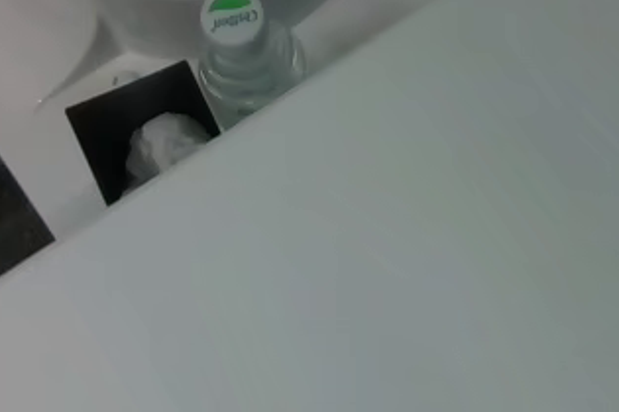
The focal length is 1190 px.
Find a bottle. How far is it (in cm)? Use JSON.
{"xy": [252, 63], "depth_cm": 58.3}
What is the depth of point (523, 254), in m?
0.23
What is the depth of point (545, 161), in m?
0.24
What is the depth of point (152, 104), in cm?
64.0
